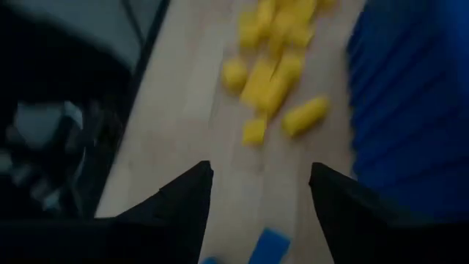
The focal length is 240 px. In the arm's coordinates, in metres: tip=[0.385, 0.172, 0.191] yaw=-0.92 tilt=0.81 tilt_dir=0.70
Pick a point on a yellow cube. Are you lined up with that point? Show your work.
Yellow cube: pixel (254, 125)
Going straight down, the gripper lands at: (253, 219)
Error right in the image ≈ 0.004 m
Error up in the image ≈ 0.115 m
Image right, in the arm's axes = (cos(yaw), sin(yaw)) = (cos(-0.92), sin(-0.92)) = (0.606, -0.796)
Image up, in the arm's axes = (-sin(yaw), cos(yaw)) = (0.796, 0.606)
Move = error right · image right + error up · image up = 0.004 · (0.606, -0.796) + 0.115 · (0.796, 0.606) = (0.094, 0.067) m
Goal = tip + move = (0.385, 0.172) + (0.094, 0.067) = (0.479, 0.239) m
Length of the move = √(0.094² + 0.067²) = 0.115 m
Lined up (within 0.02 m)? 0.115 ≥ 0.02, so no
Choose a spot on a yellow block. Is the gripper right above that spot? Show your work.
Yellow block: pixel (303, 116)
Going straight down, the gripper lands at: (253, 219)
Error right in the image ≈ 0.069 m
Error up in the image ≈ 0.124 m
Image right, in the arm's axes = (cos(yaw), sin(yaw)) = (cos(-0.92), sin(-0.92)) = (0.606, -0.796)
Image up, in the arm's axes = (-sin(yaw), cos(yaw)) = (0.796, 0.606)
Move = error right · image right + error up · image up = 0.069 · (0.606, -0.796) + 0.124 · (0.796, 0.606) = (0.141, 0.020) m
Goal = tip + move = (0.385, 0.172) + (0.141, 0.020) = (0.526, 0.192) m
Length of the move = √(0.141² + 0.020²) = 0.142 m
Lined up (within 0.02 m)? 0.142 ≥ 0.02, so no
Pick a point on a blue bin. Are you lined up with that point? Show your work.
Blue bin: pixel (407, 47)
Going straight down, the gripper lands at: (253, 219)
Error right in the image ≈ 0.132 m
Error up in the image ≈ 0.121 m
Image right, in the arm's axes = (cos(yaw), sin(yaw)) = (cos(-0.92), sin(-0.92)) = (0.606, -0.796)
Image up, in the arm's axes = (-sin(yaw), cos(yaw)) = (0.796, 0.606)
Move = error right · image right + error up · image up = 0.132 · (0.606, -0.796) + 0.121 · (0.796, 0.606) = (0.176, -0.032) m
Goal = tip + move = (0.385, 0.172) + (0.176, -0.032) = (0.561, 0.140) m
Length of the move = √(0.176² + (-0.032)²) = 0.179 m
Lined up (within 0.02 m)? 0.179 ≥ 0.02, so no
